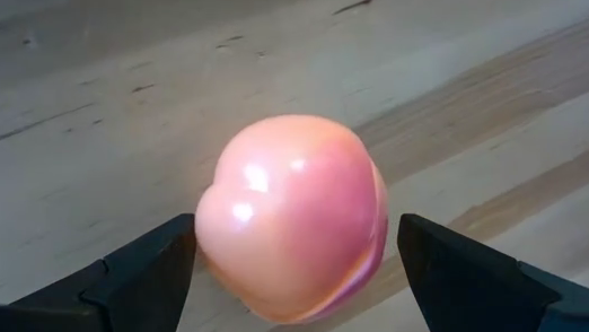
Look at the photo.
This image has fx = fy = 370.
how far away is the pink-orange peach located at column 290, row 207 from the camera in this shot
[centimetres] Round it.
Estimated at 9 centimetres.

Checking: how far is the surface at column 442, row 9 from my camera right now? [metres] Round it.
0.14 metres.

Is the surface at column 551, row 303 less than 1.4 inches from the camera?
no

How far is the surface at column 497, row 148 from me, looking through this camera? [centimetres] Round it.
The surface at column 497, row 148 sits about 16 centimetres away.

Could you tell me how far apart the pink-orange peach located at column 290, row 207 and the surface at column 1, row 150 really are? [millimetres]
It's about 78 millimetres.

